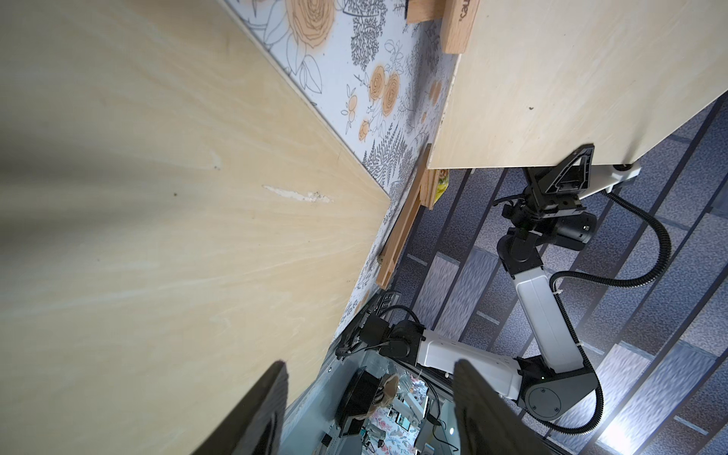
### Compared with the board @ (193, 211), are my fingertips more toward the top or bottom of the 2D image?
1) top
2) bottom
2

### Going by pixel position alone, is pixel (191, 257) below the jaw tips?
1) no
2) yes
1

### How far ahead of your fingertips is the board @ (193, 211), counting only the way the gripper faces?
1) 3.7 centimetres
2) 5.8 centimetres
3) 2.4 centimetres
1

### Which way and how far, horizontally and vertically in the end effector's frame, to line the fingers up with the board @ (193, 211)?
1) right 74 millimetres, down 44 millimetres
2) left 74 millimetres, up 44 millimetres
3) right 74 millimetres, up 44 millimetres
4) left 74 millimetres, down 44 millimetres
2

